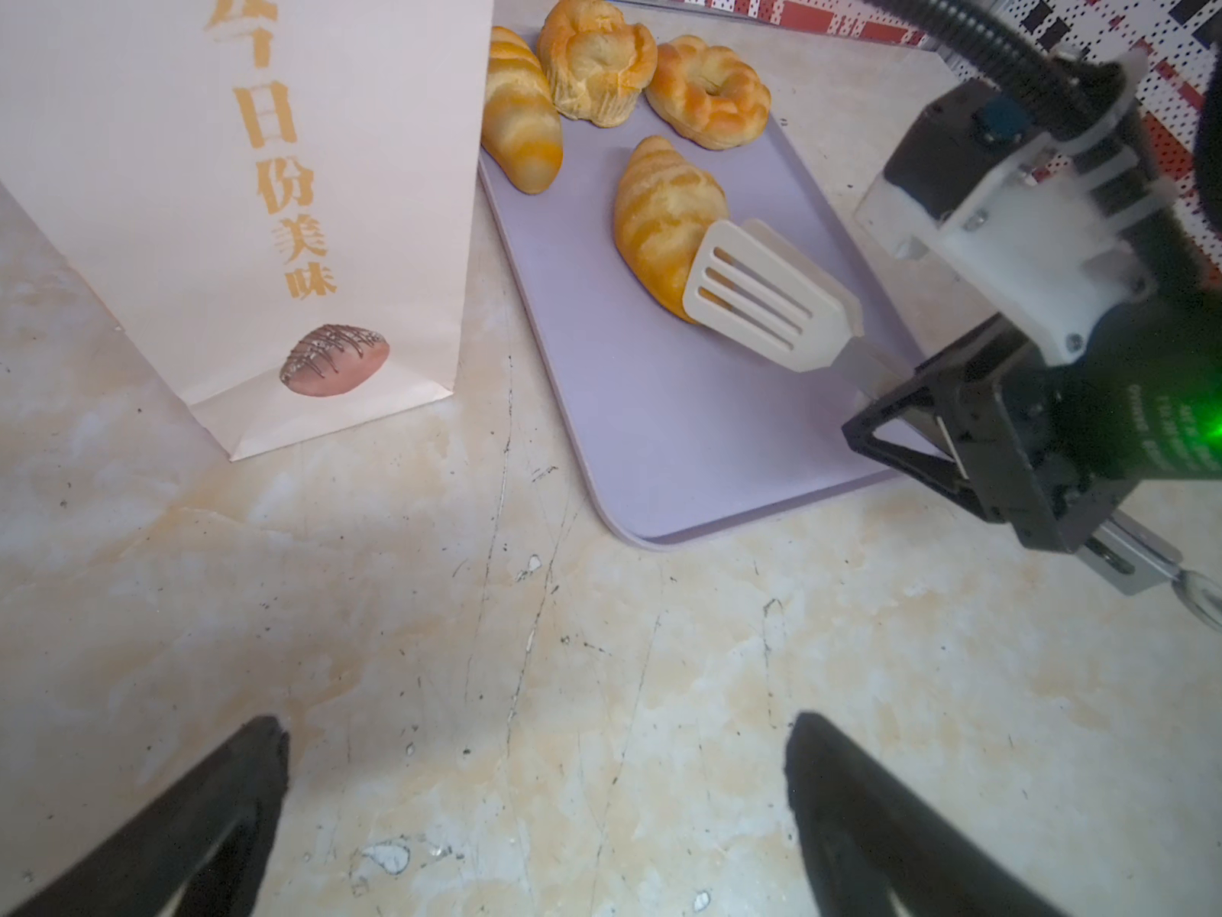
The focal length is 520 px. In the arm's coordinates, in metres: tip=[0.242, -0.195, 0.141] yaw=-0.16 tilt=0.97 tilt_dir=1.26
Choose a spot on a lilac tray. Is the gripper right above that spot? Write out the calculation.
Lilac tray: pixel (705, 434)
Going straight down, the gripper lands at: (457, 748)
Error right in the image ≈ 0.130 m
Error up in the image ≈ 0.148 m
Image right, in the arm's axes = (cos(yaw), sin(yaw)) = (cos(-0.16), sin(-0.16)) = (0.987, -0.159)
Image up, in the arm's axes = (-sin(yaw), cos(yaw)) = (0.159, 0.987)
Move = error right * image right + error up * image up = 0.130 * (0.987, -0.159) + 0.148 * (0.159, 0.987) = (0.152, 0.125) m
Goal = tip + move = (0.242, -0.195) + (0.152, 0.125) = (0.394, -0.070) m
Length of the move = sqrt(0.152^2 + 0.125^2) = 0.197 m
Lined up (within 0.02 m)? 0.197 >= 0.02, so no
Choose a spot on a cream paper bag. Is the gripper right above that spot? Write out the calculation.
Cream paper bag: pixel (237, 150)
Going straight down, the gripper lands at: (457, 748)
Error right in the image ≈ -0.076 m
Error up in the image ≈ 0.121 m
Image right, in the arm's axes = (cos(yaw), sin(yaw)) = (cos(-0.16), sin(-0.16)) = (0.987, -0.159)
Image up, in the arm's axes = (-sin(yaw), cos(yaw)) = (0.159, 0.987)
Move = error right * image right + error up * image up = -0.076 * (0.987, -0.159) + 0.121 * (0.159, 0.987) = (-0.056, 0.132) m
Goal = tip + move = (0.242, -0.195) + (-0.056, 0.132) = (0.186, -0.063) m
Length of the move = sqrt((-0.056)^2 + 0.132^2) = 0.143 m
Lined up (within 0.02 m)? 0.143 >= 0.02, so no
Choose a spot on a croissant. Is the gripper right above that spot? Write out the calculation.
Croissant: pixel (522, 119)
Going straight down, the gripper lands at: (457, 748)
Error right in the image ≈ 0.013 m
Error up in the image ≈ 0.321 m
Image right, in the arm's axes = (cos(yaw), sin(yaw)) = (cos(-0.16), sin(-0.16)) = (0.987, -0.159)
Image up, in the arm's axes = (-sin(yaw), cos(yaw)) = (0.159, 0.987)
Move = error right * image right + error up * image up = 0.013 * (0.987, -0.159) + 0.321 * (0.159, 0.987) = (0.064, 0.315) m
Goal = tip + move = (0.242, -0.195) + (0.064, 0.315) = (0.306, 0.120) m
Length of the move = sqrt(0.064^2 + 0.315^2) = 0.321 m
Lined up (within 0.02 m)? 0.321 >= 0.02, so no
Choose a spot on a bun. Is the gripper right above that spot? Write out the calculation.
Bun: pixel (598, 55)
Going straight down, the gripper lands at: (457, 748)
Error right in the image ≈ 0.063 m
Error up in the image ≈ 0.387 m
Image right, in the arm's axes = (cos(yaw), sin(yaw)) = (cos(-0.16), sin(-0.16)) = (0.987, -0.159)
Image up, in the arm's axes = (-sin(yaw), cos(yaw)) = (0.159, 0.987)
Move = error right * image right + error up * image up = 0.063 * (0.987, -0.159) + 0.387 * (0.159, 0.987) = (0.124, 0.372) m
Goal = tip + move = (0.242, -0.195) + (0.124, 0.372) = (0.366, 0.177) m
Length of the move = sqrt(0.124^2 + 0.372^2) = 0.392 m
Lined up (within 0.02 m)? 0.392 >= 0.02, so no
